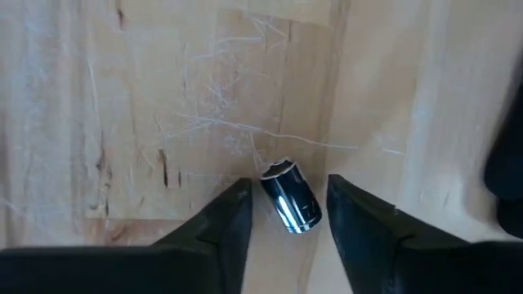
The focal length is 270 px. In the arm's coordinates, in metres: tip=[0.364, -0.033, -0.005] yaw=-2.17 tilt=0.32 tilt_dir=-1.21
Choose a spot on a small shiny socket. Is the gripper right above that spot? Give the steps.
Small shiny socket: at (291, 197)
Where the gripper would land: (286, 192)
Gap right in the picture ~ -0.001 m
Gap up in the picture ~ 0.001 m
Picture right, in the arm's axes = (cos(yaw), sin(yaw)) = (cos(-2.17), sin(-2.17)) = (-0.564, -0.826)
Picture up, in the arm's axes = (-sin(yaw), cos(yaw)) = (0.826, -0.564)
Move = gap right * picture right + gap up * picture up = -0.001 * (-0.564, -0.826) + 0.001 * (0.826, -0.564) = (0.001, 0.000) m
Target = tip + move = (0.364, -0.033) + (0.001, 0.000) = (0.365, -0.033) m
Distance to move = sqrt(0.001**2 + 0.000**2) = 0.001 m
Lined up (within 0.02 m)? 0.001 < 0.02, so yes
